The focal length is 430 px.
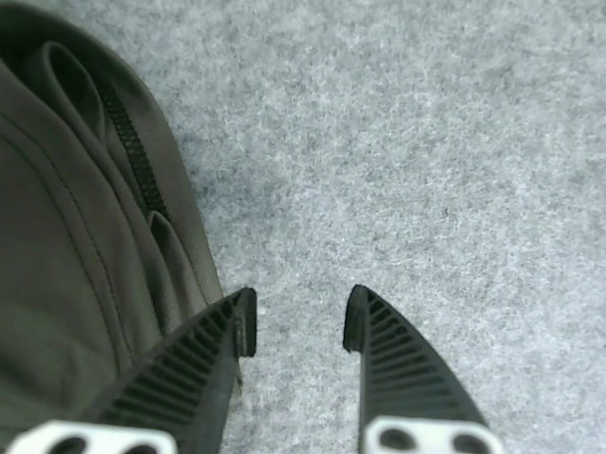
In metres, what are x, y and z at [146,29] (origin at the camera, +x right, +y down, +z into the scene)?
(-0.057, -0.073, 0.164)

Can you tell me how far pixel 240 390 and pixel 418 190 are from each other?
0.353 feet

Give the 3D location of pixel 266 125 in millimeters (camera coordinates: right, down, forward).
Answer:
(-12, -38, 166)

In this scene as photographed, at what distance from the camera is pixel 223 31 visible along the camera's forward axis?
161 millimetres

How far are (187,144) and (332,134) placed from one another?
0.06 metres

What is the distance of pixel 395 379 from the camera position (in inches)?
3.48

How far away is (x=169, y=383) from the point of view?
8.9 cm

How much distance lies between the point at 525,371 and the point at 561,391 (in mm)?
16

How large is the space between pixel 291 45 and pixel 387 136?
4.9 centimetres

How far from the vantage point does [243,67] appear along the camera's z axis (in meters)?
0.16

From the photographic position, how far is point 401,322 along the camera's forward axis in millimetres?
108

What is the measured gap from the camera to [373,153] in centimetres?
16.3

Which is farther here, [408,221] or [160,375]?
[408,221]

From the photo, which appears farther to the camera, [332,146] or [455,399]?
[332,146]

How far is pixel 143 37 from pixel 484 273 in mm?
158

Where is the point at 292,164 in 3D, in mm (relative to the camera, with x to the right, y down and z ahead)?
(-2, -23, 167)

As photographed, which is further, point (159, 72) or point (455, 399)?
point (159, 72)

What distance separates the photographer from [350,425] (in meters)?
0.17

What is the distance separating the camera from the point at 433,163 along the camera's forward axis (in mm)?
162

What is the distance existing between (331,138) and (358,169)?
0.62 inches

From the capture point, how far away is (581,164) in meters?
0.16
